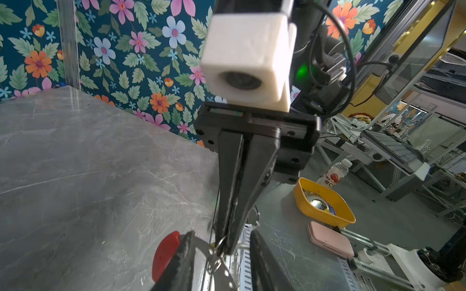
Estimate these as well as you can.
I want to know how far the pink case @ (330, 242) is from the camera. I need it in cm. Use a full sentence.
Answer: From the lens, the pink case @ (330, 242) is about 56.8 cm away.
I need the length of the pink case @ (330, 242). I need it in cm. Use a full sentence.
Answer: The longest visible dimension of the pink case @ (330, 242) is 17.6 cm.
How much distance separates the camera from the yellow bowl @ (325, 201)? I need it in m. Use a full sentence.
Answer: The estimated depth of the yellow bowl @ (325, 201) from the camera is 0.752 m.
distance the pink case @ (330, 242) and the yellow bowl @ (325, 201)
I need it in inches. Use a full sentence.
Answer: In the real scene, the pink case @ (330, 242) and the yellow bowl @ (325, 201) are separated by 8.7 in, point to point.
